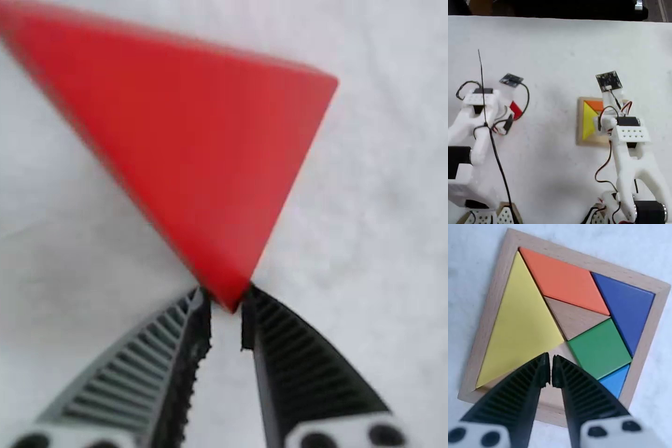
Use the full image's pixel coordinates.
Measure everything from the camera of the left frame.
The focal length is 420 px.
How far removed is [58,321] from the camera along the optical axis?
4.94 inches

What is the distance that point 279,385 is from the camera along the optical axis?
0.089 m

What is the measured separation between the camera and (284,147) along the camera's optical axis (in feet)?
0.313

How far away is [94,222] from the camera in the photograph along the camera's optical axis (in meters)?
0.109

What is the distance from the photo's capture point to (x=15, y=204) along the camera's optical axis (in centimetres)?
10.8

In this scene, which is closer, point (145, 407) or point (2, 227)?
point (145, 407)

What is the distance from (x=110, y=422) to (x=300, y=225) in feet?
0.201

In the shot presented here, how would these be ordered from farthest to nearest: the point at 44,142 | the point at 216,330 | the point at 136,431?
1. the point at 216,330
2. the point at 44,142
3. the point at 136,431

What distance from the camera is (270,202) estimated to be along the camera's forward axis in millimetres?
103

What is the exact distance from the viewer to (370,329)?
12.4 centimetres

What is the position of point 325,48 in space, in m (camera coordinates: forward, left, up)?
(0.089, -0.022, 0.037)

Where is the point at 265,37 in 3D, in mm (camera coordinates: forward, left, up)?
(88, -9, 39)

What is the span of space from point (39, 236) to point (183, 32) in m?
0.063

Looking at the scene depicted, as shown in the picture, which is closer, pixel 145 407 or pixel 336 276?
pixel 145 407

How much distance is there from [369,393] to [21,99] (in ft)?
0.320

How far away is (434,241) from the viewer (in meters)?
0.110

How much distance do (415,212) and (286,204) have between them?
0.034 meters
